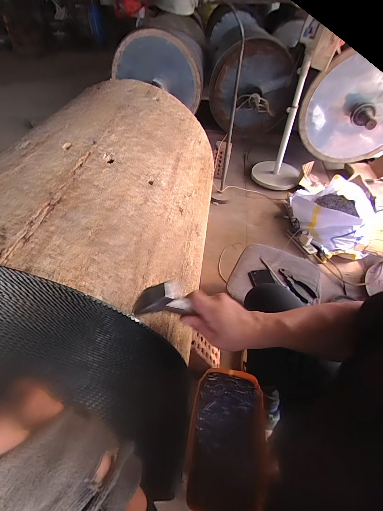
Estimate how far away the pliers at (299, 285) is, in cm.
87.3
